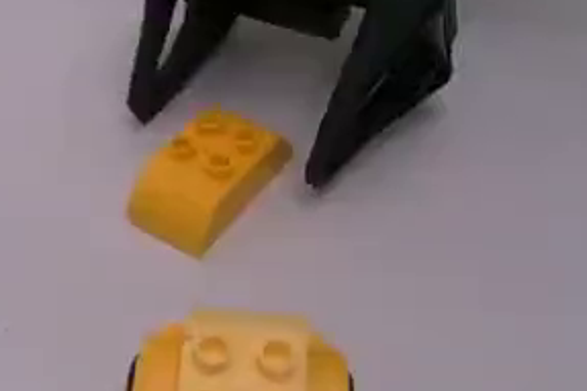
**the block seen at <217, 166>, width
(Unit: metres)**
0.035 m

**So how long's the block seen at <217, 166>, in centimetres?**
5.4 cm

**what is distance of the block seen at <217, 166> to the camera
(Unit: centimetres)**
27.5 cm

